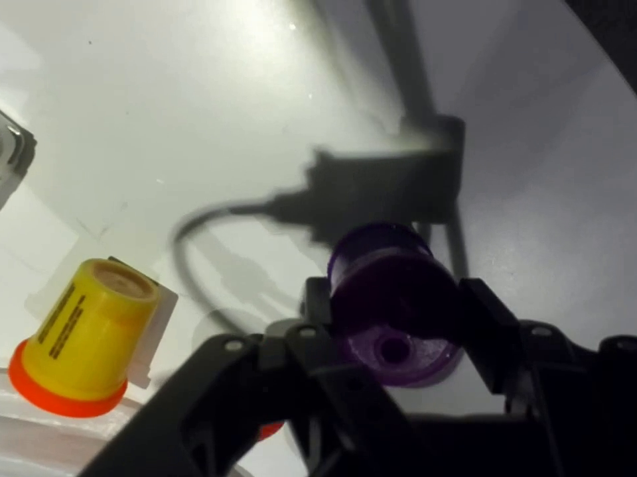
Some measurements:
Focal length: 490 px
The distance of the purple tub at (395, 360) from the spot at pixel (294, 193) is about 9.5 cm.
The camera sees the purple tub at (395, 360) at a depth of 15.5 cm.
From the camera's viewpoint, the closer of the spot at pixel (388, 342) and the spot at pixel (355, 59) is the spot at pixel (388, 342).
In this photo, of the spot at pixel (111, 379) and the spot at pixel (321, 456), the more distant one is the spot at pixel (111, 379).
The spot at pixel (294, 193) appears at a camera distance of 22.0 cm.
